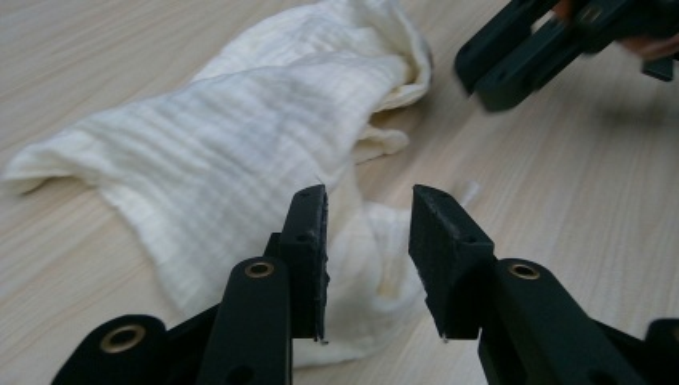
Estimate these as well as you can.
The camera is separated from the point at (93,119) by 17.0 centimeters.
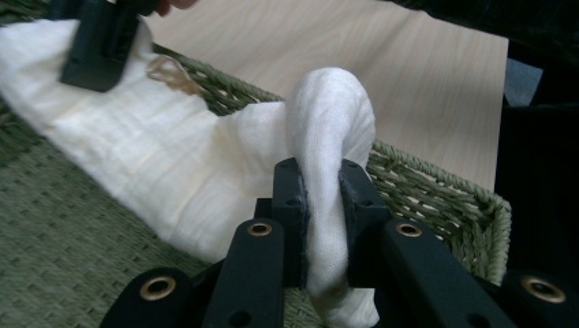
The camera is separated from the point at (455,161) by 31.9 centimeters.
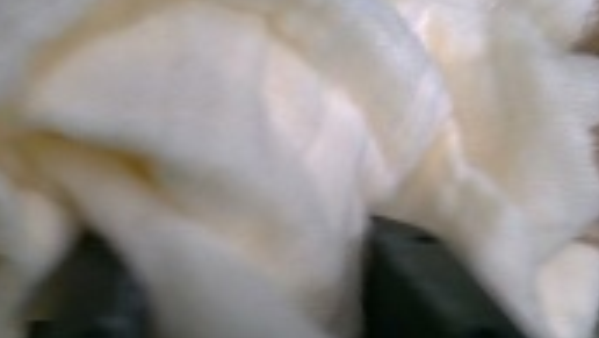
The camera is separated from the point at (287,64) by 9.7 centimeters.
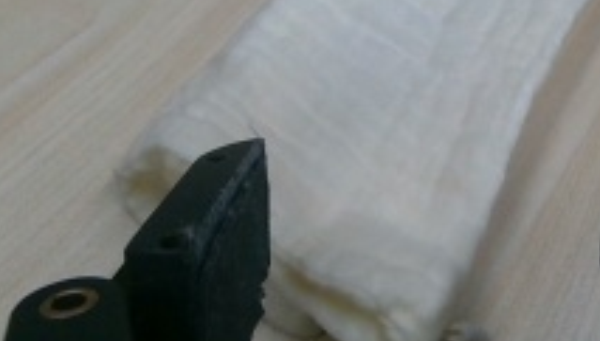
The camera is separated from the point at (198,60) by 16.6 centimeters.
